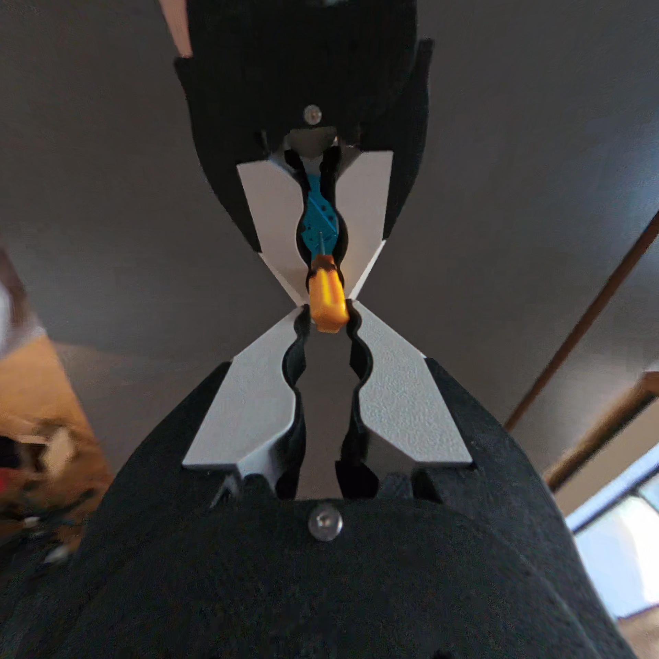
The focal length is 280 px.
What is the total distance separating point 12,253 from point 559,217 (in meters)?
0.485

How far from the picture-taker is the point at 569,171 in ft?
0.802

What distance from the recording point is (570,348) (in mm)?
370

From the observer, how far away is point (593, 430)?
2713 millimetres

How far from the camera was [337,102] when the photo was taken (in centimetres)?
9.9

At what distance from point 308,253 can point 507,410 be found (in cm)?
42.8

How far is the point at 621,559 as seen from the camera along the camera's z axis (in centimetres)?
287.8

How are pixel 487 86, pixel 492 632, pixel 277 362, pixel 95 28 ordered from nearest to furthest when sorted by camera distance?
pixel 492 632
pixel 277 362
pixel 95 28
pixel 487 86

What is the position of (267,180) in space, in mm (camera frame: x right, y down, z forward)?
(-26, -63, 117)

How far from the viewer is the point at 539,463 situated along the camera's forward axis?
0.531 meters

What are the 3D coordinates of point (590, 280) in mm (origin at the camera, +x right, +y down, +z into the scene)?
(295, -56, 313)

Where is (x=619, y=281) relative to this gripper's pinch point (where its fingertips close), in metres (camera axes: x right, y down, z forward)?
(0.335, -0.042, 0.166)

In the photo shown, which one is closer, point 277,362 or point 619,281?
point 277,362

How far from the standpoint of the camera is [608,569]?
2.975m

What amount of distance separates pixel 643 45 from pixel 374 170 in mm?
265

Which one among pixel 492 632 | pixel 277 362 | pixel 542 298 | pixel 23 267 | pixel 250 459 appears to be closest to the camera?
pixel 492 632

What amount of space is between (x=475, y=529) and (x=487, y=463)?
1.9cm

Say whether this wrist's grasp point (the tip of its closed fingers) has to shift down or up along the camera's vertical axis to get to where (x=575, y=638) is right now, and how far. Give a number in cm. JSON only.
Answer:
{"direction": "down", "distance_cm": 5.6}

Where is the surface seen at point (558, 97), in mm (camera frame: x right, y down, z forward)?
(176, -179, 213)

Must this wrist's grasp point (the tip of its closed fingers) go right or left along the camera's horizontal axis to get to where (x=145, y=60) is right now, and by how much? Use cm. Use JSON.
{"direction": "left", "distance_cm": 11.5}

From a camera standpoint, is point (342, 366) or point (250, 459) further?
point (342, 366)

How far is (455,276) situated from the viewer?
0.289m

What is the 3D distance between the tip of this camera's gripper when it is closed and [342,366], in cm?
19.3

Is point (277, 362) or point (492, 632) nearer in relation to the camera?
point (492, 632)

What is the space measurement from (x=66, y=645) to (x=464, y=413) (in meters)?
0.085

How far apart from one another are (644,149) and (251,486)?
395mm

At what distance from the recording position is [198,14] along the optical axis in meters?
0.082
